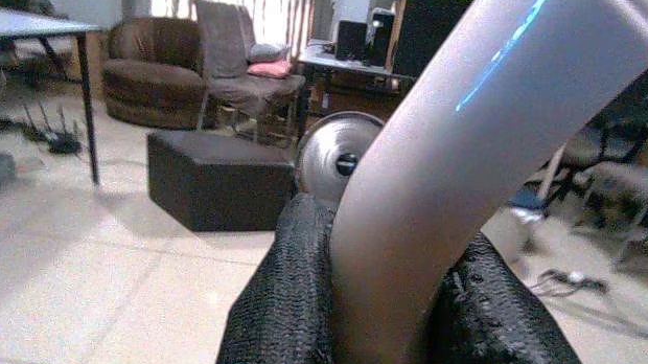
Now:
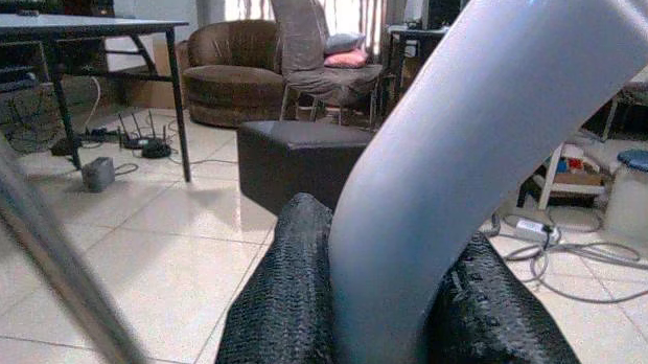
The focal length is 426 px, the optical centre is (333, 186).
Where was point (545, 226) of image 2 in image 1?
hidden
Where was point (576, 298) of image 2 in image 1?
hidden
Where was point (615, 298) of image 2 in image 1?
hidden
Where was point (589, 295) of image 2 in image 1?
hidden
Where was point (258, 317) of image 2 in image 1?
on the gripper
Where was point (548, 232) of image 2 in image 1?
hidden
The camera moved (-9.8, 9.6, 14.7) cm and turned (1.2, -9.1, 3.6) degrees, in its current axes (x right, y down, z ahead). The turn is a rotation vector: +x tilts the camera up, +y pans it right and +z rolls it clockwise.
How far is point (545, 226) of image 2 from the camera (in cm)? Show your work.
Same point in image 1: hidden, so can't triangulate
Estimated depth ~ 139.0 cm
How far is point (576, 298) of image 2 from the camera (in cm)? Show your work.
Same point in image 1: hidden, so can't triangulate
Estimated depth ~ 109.9 cm
